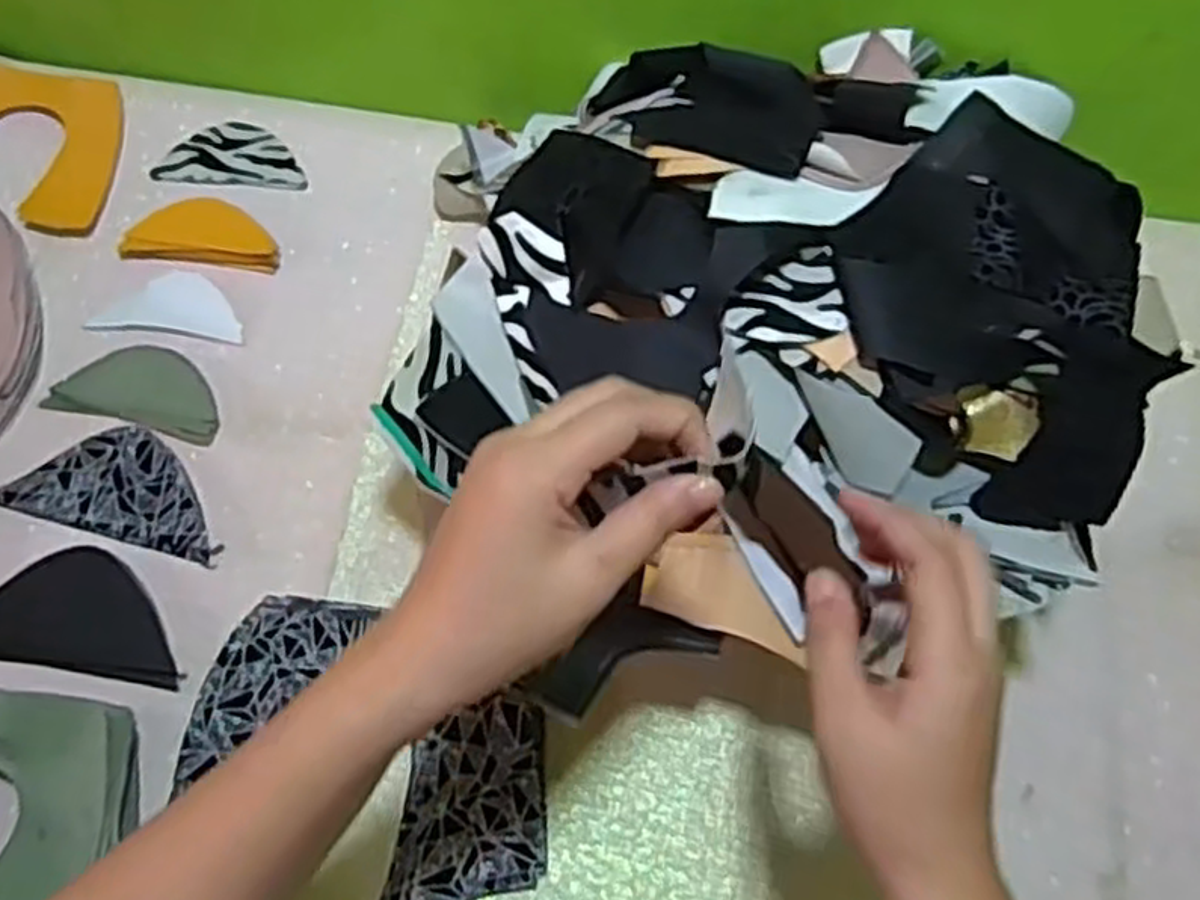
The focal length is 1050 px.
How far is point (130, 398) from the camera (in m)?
0.679
